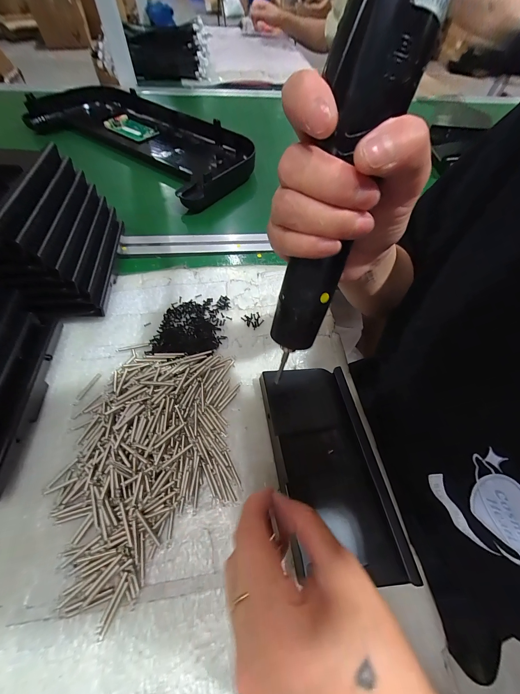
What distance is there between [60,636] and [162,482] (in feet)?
0.348

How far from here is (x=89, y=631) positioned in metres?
0.182

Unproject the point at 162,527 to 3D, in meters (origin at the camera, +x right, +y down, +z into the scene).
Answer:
(-0.077, 0.142, 0.212)

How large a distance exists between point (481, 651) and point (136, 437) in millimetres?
381

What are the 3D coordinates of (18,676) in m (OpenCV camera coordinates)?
(-0.152, 0.207, 0.169)

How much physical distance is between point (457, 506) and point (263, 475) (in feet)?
0.472

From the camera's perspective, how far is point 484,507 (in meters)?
0.165

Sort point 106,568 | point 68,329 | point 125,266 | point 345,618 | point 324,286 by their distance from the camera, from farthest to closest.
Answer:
point 125,266 > point 68,329 > point 106,568 > point 324,286 > point 345,618

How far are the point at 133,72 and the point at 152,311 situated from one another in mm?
814

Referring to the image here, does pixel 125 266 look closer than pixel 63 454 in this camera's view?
No

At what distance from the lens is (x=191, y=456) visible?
235 mm

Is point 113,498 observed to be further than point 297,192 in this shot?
Yes

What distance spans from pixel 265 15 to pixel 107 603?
167.7 cm

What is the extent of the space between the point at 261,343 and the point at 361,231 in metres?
0.187

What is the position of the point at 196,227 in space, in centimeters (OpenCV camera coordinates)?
(-10.5, -19.8, 44.7)

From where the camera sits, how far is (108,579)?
192 mm

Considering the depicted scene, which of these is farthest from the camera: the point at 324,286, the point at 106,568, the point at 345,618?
the point at 106,568

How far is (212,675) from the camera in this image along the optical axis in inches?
6.79

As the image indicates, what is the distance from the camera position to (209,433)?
0.813 ft

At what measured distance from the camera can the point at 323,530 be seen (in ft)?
0.499

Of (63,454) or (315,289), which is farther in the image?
(63,454)

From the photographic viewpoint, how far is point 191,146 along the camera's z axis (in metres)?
0.557

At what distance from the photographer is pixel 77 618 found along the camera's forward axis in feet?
0.605
